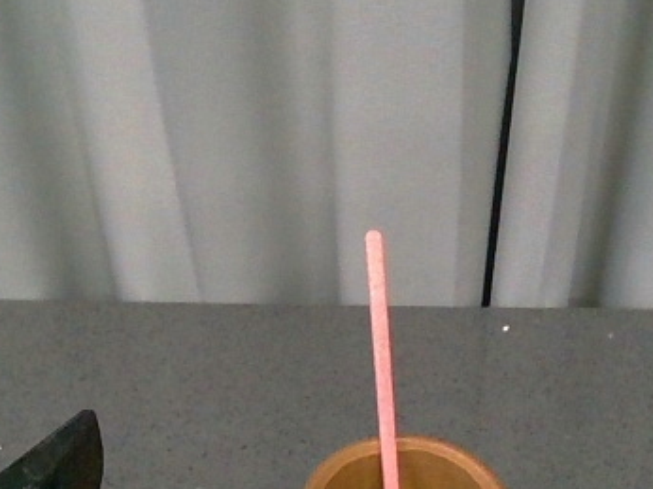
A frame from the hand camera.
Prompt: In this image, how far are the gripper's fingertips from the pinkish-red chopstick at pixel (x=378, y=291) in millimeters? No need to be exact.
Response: around 204 mm

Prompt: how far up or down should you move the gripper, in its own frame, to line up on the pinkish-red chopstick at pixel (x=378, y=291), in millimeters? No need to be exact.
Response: down: 92 mm

